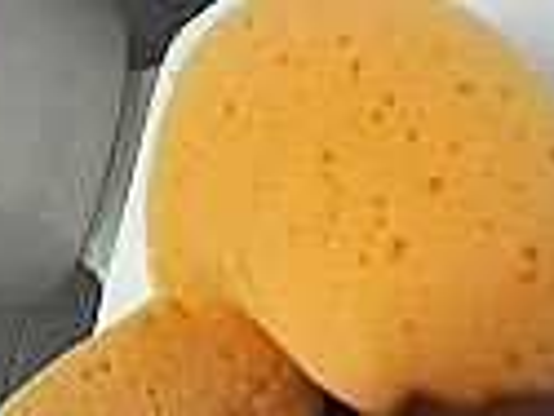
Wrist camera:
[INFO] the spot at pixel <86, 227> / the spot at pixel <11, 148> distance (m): 0.100
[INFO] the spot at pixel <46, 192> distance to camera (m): 0.380
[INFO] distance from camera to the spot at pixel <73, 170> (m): 0.385
